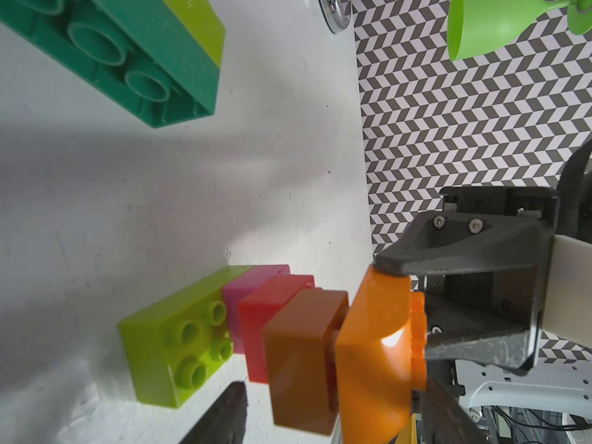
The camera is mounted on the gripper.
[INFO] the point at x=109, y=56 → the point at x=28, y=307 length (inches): 2.8
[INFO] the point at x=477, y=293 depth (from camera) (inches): 5.9
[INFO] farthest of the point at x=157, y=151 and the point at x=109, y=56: point at x=157, y=151
